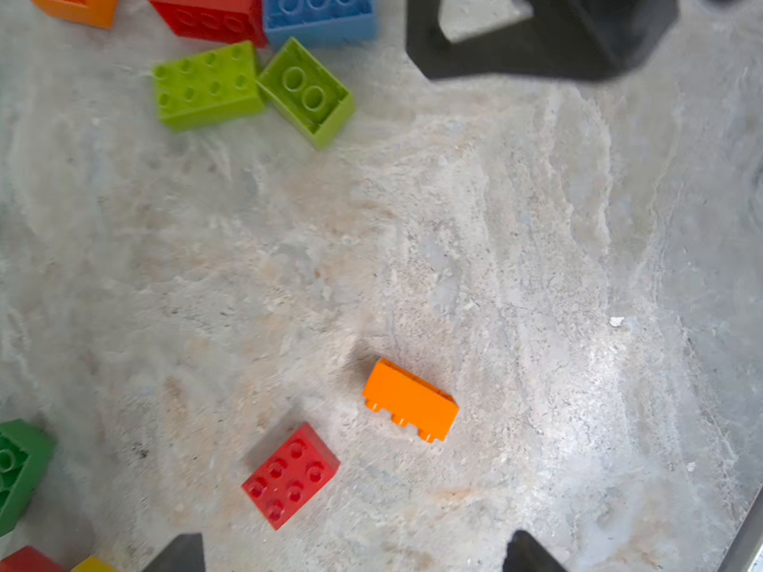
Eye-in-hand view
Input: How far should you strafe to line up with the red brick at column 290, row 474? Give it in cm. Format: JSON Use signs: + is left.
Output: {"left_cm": 3.6}
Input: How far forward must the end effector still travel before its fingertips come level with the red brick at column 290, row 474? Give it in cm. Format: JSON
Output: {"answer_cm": 10.7}
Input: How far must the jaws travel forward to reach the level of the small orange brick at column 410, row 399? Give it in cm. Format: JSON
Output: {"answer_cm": 11.4}
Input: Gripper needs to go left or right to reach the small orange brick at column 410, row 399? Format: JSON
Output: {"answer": "right"}
